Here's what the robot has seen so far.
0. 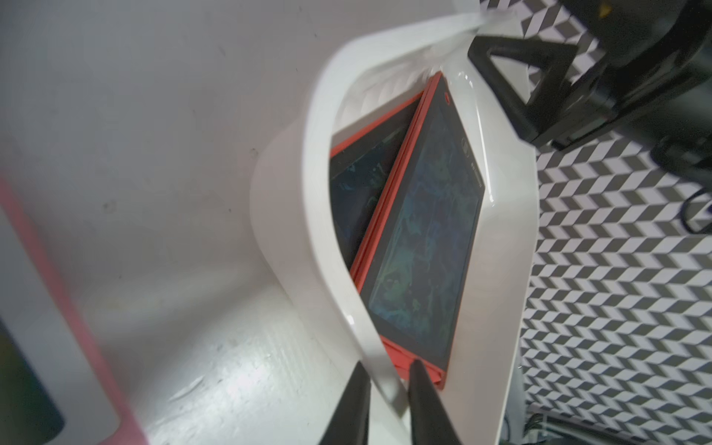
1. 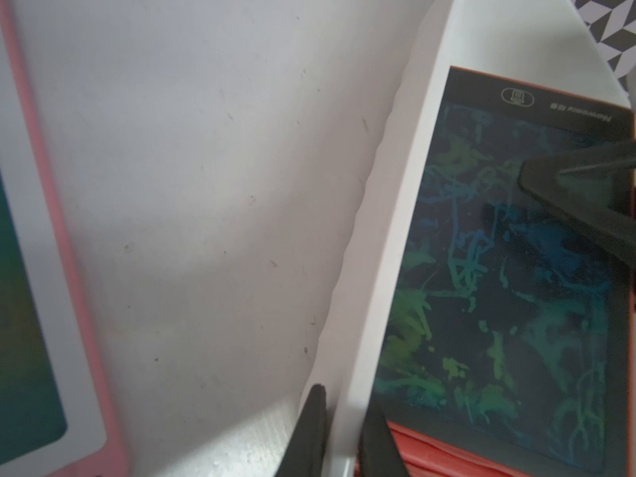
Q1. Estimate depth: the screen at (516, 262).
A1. 4.9 in

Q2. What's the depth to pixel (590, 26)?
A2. 14.4 in

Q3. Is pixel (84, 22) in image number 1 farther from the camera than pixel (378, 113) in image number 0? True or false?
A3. False

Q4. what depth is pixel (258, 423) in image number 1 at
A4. 4.6 in

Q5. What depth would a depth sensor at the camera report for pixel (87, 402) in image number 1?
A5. 3.6 in

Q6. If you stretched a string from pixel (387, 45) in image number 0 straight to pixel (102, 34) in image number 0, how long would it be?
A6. 3.9 in

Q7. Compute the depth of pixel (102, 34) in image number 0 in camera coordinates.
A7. 3.4 in

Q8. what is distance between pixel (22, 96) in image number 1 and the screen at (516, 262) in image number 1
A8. 8.3 in

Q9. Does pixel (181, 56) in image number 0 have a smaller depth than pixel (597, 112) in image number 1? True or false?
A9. True

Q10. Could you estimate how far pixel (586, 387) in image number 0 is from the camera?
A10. 21.0 in

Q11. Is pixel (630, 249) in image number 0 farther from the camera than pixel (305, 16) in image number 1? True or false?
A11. True

